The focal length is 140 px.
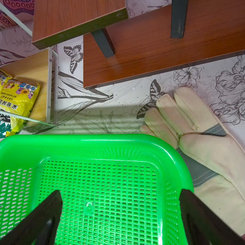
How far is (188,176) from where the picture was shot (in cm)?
17.0

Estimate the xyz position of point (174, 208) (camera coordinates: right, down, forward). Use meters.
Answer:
(0.072, 0.111, 0.192)

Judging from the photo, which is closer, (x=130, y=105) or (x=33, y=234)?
(x=33, y=234)

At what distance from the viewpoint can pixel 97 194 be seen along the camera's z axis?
0.971 feet

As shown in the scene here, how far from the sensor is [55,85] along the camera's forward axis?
0.39 m

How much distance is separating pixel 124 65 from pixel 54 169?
0.29 meters

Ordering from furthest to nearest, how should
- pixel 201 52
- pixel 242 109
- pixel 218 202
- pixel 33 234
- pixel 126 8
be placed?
pixel 201 52, pixel 242 109, pixel 218 202, pixel 126 8, pixel 33 234

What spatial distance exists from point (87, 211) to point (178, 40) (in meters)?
0.40

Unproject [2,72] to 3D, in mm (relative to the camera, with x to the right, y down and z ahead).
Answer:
(-347, -135, 392)

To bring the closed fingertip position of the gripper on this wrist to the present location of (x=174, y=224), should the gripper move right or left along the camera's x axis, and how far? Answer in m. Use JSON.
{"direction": "right", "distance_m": 0.072}

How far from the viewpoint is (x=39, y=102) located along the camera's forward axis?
1.146 feet

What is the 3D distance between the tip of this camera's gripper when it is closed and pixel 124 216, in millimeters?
216

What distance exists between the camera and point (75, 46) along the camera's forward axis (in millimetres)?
395

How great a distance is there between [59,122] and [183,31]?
0.35 m

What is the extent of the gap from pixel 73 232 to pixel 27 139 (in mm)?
204

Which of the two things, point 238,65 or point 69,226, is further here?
point 69,226

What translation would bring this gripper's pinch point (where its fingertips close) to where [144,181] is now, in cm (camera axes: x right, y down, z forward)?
(4.5, 5.9, 17.8)

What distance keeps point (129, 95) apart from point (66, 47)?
9.82 inches

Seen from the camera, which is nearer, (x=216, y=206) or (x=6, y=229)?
(x=216, y=206)

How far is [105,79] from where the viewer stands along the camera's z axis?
1.087 feet

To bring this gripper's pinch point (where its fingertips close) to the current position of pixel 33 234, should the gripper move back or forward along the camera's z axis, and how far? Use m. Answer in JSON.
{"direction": "back", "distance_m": 0.029}

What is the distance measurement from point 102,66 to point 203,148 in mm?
273

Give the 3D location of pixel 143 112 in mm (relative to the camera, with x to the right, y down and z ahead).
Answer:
(45, -22, 306)

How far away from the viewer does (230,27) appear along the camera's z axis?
0.892 feet

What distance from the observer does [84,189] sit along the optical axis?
1.007ft

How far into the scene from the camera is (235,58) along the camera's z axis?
0.27 meters

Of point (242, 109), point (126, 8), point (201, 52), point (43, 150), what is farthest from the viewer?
point (43, 150)
